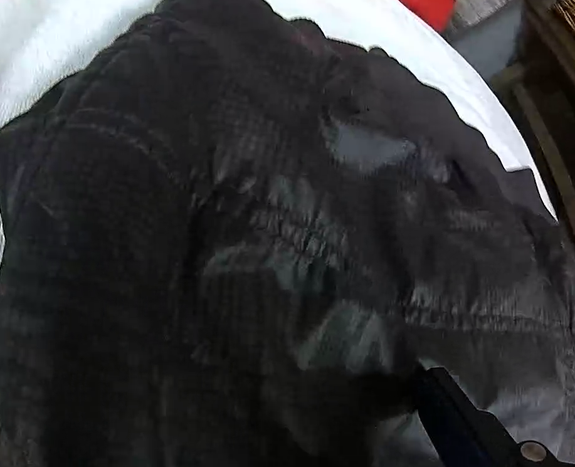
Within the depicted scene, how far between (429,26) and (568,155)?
2.050ft

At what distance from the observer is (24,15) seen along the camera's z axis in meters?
0.135

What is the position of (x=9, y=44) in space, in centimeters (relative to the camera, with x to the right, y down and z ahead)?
(-12.4, -9.0, 12.6)

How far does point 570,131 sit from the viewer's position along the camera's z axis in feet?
2.919

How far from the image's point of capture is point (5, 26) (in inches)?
4.96

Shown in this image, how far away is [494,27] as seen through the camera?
2.863 feet

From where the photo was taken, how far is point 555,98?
938 millimetres

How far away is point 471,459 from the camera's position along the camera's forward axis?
70mm

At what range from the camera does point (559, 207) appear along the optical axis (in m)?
0.880

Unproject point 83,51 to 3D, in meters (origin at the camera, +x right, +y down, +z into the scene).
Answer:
(-0.094, -0.088, 0.147)

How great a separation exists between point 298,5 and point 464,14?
818 millimetres

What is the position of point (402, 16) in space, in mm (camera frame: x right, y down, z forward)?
(163, -304, 459)

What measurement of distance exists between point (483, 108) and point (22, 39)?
60.2cm

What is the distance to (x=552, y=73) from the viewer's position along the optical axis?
0.893 metres

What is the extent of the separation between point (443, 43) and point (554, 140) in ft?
2.008

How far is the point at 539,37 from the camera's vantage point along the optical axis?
0.830m
